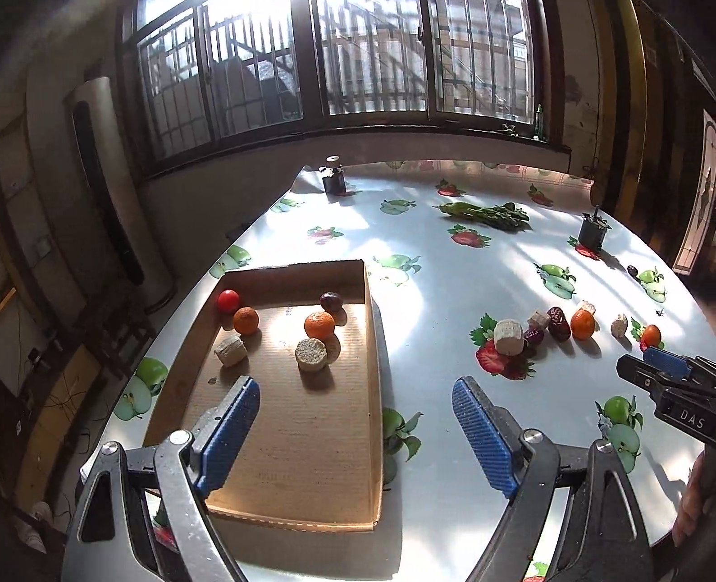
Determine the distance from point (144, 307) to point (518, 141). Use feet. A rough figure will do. 8 ft
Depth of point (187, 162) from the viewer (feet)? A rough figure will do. 4 ft
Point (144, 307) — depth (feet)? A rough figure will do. 5 ft
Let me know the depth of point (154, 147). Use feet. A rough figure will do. 5 ft
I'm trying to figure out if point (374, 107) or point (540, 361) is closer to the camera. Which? point (540, 361)
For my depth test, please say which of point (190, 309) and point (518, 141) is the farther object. point (518, 141)
